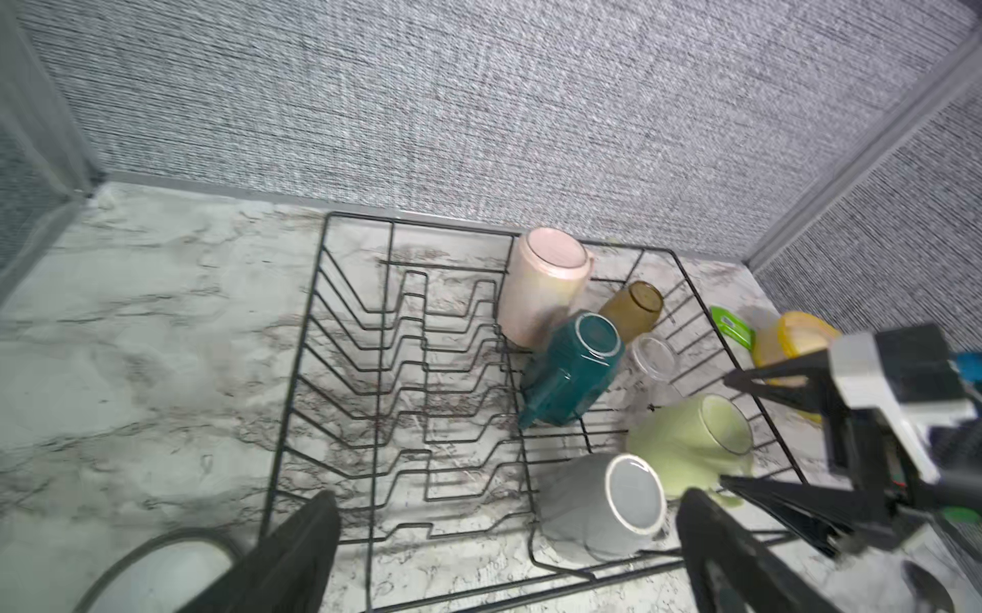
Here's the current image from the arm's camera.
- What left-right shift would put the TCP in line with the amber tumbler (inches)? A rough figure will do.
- 6 in right
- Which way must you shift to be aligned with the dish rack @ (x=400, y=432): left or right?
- left
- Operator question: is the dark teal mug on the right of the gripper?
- yes
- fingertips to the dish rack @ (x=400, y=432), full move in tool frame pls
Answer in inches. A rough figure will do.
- 4 in left, 7 in down, 8 in forward
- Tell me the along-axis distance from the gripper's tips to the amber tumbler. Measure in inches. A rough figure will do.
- about 12 in
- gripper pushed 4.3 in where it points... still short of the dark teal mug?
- yes
